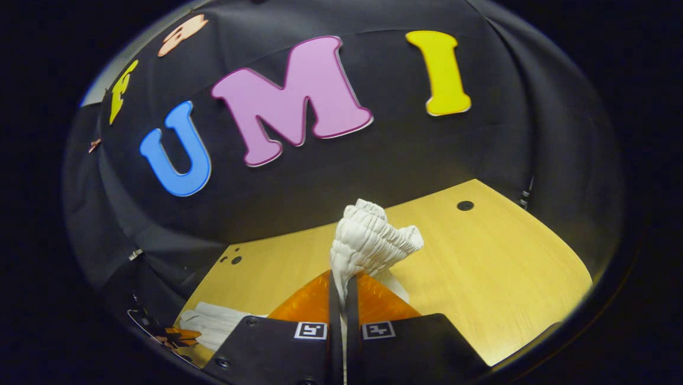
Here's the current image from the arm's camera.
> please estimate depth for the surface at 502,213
about 383 millimeters
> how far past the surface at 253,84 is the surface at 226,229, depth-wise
about 262 millimeters
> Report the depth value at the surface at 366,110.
about 428 millimeters
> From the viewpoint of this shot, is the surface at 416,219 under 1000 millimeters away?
yes
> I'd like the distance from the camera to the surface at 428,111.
about 441 millimeters
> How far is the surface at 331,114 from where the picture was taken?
about 425 millimeters
